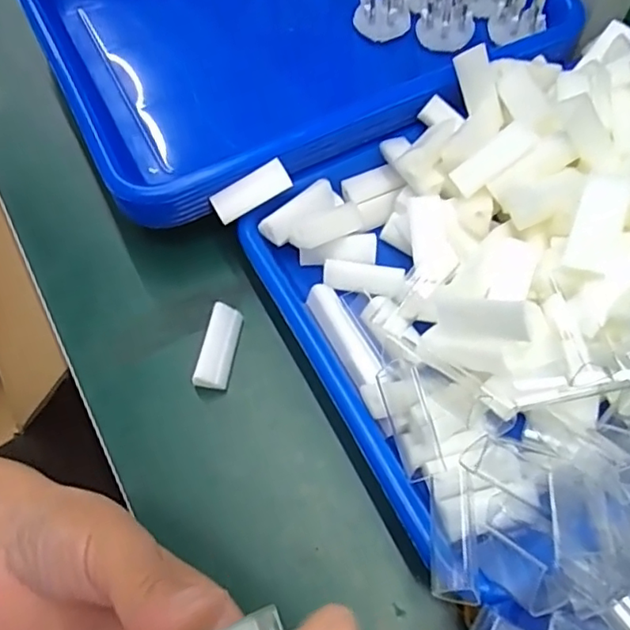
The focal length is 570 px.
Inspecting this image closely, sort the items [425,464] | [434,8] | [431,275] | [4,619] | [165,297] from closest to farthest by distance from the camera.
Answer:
1. [4,619]
2. [425,464]
3. [431,275]
4. [165,297]
5. [434,8]

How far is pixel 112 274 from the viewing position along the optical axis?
0.361m

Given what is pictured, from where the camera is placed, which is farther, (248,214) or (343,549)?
(248,214)

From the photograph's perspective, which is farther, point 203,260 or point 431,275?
point 203,260

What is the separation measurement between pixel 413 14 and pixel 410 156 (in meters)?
0.161

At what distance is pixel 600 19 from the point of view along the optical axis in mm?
391

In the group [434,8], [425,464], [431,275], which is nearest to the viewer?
[425,464]

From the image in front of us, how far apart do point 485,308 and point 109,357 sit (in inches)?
7.98

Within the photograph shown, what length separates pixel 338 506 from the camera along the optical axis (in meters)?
0.289

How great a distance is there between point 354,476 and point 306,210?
15.0cm

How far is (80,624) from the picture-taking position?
0.205m

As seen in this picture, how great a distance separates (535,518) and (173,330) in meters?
0.213

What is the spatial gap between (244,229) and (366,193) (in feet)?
0.264

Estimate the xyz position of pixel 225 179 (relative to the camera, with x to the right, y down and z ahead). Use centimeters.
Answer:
(-5.0, -7.6, 32.2)

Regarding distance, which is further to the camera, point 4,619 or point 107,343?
point 107,343

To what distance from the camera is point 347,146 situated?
35.1 cm

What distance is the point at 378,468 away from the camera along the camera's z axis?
0.271 meters

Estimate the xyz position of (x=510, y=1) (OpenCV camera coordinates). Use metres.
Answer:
(0.131, -0.211, 0.385)

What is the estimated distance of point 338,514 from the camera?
0.287m

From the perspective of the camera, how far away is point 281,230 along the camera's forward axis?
322 mm

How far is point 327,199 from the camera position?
0.333 metres

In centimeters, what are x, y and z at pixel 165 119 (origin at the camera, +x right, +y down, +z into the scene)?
(-9.6, -12.5, 36.7)

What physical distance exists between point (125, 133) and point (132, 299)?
10.4cm
